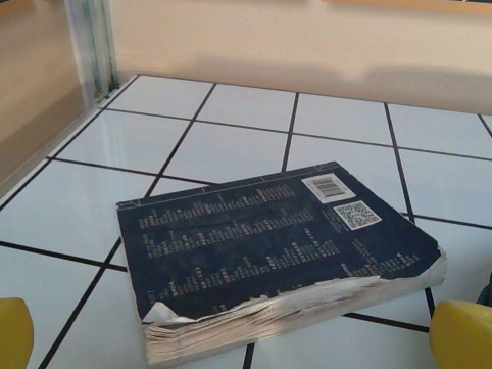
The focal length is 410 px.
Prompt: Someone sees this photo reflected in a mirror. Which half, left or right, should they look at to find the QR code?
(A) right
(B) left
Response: B

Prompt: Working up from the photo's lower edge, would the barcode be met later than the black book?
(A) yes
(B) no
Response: A

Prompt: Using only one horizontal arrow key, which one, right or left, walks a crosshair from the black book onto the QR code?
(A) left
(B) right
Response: B

